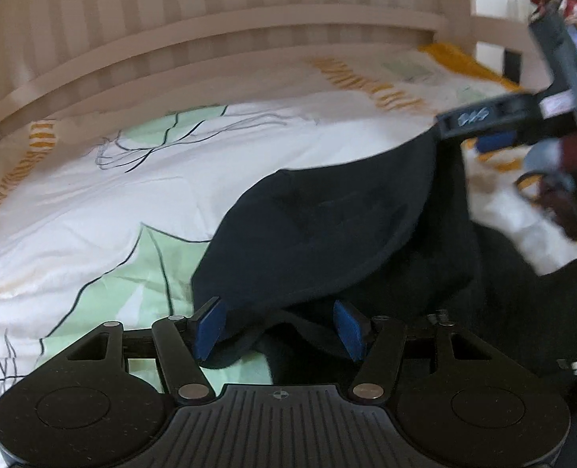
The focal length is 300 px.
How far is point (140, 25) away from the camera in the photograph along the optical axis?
603 mm

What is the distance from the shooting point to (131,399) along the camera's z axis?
52 millimetres

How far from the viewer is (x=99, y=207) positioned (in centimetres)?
26.3

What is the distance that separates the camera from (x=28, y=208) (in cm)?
33.2

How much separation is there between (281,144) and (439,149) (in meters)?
0.18

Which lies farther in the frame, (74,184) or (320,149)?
(74,184)

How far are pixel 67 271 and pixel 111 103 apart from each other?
0.65 metres

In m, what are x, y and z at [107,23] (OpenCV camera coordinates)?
(-0.514, -0.609, 0.562)

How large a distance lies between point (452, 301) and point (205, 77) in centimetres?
76.6

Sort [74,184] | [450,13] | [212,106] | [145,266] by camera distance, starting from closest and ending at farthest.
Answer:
[145,266] → [74,184] → [212,106] → [450,13]

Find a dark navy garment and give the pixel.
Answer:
(323, 230)

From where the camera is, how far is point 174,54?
0.69 meters

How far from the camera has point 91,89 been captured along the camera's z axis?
0.65 meters

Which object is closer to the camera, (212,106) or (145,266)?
(145,266)

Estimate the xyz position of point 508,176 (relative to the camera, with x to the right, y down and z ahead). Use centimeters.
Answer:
(25.5, -6.7, 26.8)

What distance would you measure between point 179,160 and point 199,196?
63mm

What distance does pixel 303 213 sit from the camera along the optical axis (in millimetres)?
209

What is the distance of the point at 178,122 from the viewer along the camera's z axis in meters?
0.46
